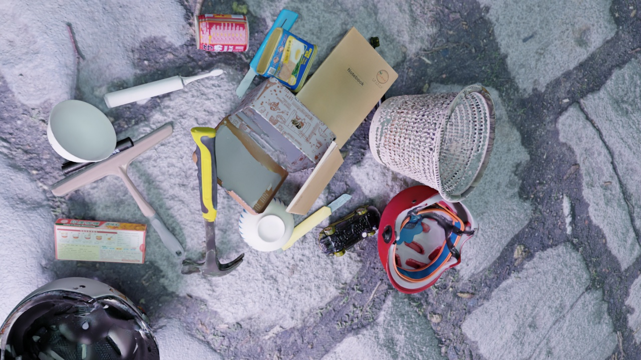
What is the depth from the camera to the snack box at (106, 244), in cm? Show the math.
Edge pixels: (54, 238), (145, 243)
Real span parallel to the image plane ≈ 17.2 cm
Apparent span = sqrt((145 - 54)^2 + (243 - 238)^2) = 91 px
Focal length ≈ 460 px
Distance = focal length * real span / apparent span = 460 * 17.2 / 91 = 86.9 cm
